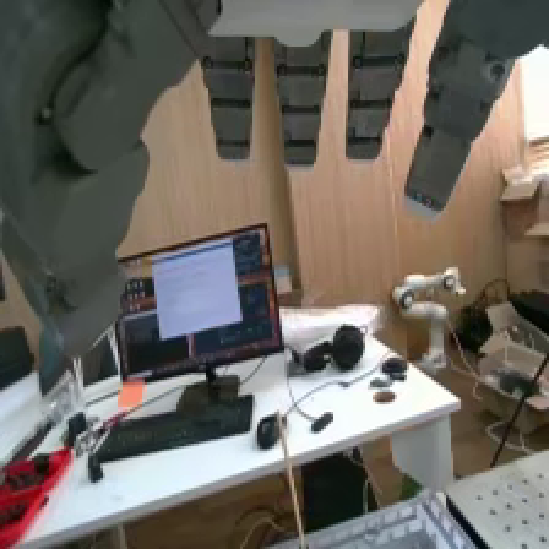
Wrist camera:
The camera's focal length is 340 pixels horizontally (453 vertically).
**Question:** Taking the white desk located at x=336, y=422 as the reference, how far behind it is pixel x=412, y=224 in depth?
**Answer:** 6.6 feet

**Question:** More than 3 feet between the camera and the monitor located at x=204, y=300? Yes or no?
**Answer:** yes

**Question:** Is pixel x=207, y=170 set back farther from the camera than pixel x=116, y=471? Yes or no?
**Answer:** yes

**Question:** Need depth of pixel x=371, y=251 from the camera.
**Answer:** 9.0 feet

